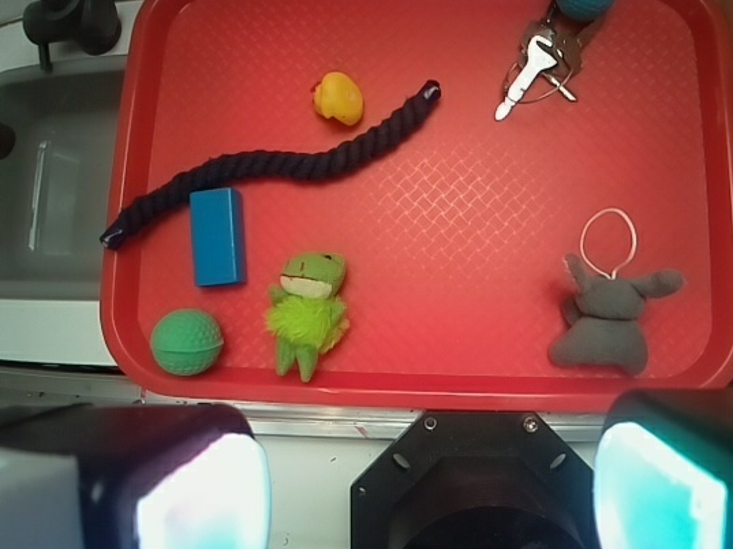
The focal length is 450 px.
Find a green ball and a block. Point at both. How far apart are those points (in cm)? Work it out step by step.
Green ball: at (186, 340), depth: about 26.4 cm
Block: at (220, 238), depth: about 28.4 cm
Difference in the image plane: about 6.4 cm
Depth difference = 28.4 - 26.4 = 2.0 cm
Distance = sqrt(difference in the image plane^2 + depth difference^2) = sqrt(6.4^2 + 2.0^2) = 6.7 cm
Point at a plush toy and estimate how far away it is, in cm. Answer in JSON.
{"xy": [310, 312], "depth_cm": 26.6}
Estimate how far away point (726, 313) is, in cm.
27.6
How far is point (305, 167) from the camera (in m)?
0.294
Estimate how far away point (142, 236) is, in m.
0.301
